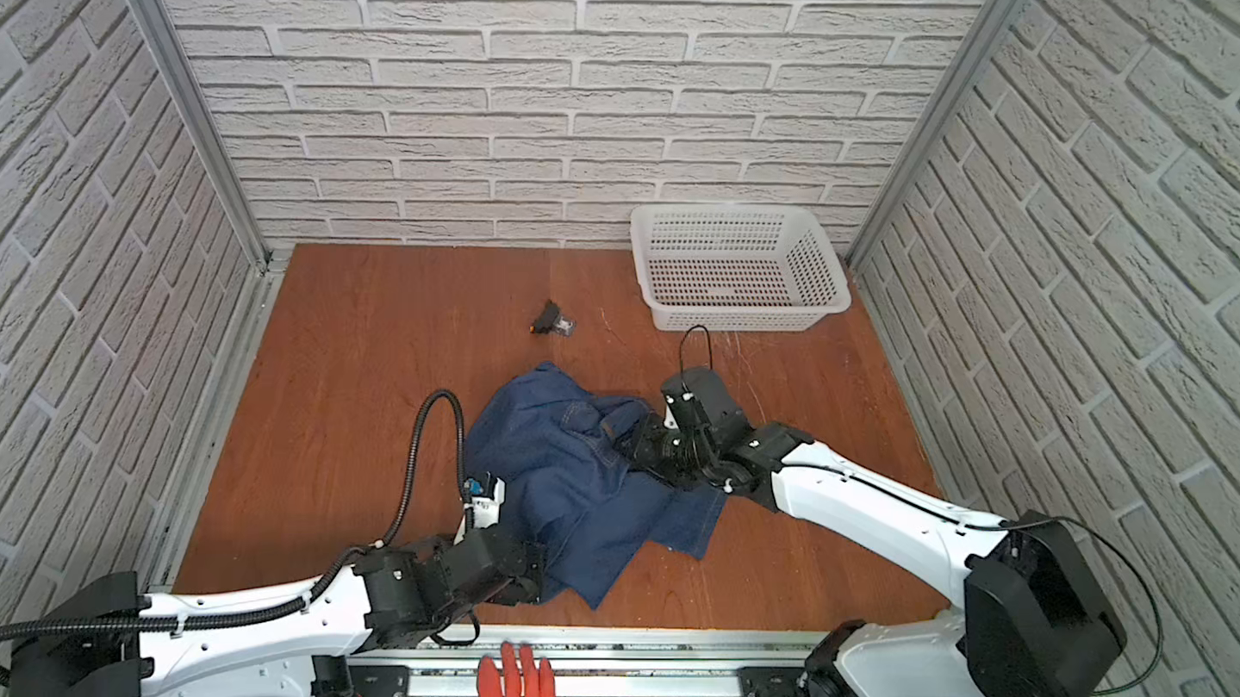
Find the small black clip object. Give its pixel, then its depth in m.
(549, 320), 1.119 m
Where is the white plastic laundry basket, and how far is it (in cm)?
(764, 269), 123.3 cm
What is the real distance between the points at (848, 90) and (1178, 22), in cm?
40.5
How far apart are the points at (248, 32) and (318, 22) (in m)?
0.107
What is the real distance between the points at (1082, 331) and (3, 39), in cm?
126.4
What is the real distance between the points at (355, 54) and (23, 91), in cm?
43.4
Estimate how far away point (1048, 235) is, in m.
0.821
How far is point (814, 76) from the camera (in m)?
1.002
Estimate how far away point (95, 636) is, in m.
0.479
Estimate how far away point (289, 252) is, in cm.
125.4
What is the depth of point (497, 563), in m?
0.605
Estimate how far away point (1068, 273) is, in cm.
78.8
